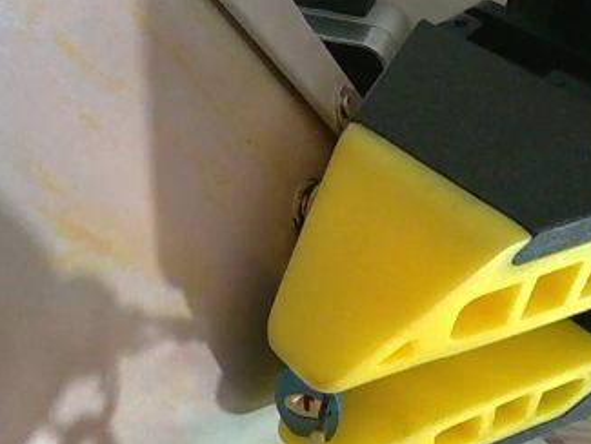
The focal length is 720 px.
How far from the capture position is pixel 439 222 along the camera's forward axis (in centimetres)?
10.3

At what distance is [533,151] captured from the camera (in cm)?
11.0

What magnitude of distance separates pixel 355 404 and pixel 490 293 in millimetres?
30

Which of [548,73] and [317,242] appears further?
[548,73]

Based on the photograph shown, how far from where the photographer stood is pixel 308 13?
180 mm

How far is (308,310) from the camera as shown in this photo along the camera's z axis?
11.2 centimetres

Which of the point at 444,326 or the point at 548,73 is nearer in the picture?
the point at 444,326

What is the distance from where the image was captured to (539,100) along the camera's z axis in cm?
11.8

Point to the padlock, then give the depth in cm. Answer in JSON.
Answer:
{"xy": [304, 410], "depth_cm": 11.9}

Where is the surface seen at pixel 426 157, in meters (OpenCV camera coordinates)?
(0.020, -0.010, 0.110)

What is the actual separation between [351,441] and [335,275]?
0.093ft

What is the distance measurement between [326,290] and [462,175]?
27mm

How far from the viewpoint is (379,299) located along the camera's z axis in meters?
0.105

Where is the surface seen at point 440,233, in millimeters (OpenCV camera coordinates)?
(21, 2, 102)

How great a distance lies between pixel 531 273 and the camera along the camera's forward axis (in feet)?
0.334

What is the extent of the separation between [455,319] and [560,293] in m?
0.017

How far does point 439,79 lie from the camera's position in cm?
12.3

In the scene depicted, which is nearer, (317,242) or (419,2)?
(317,242)
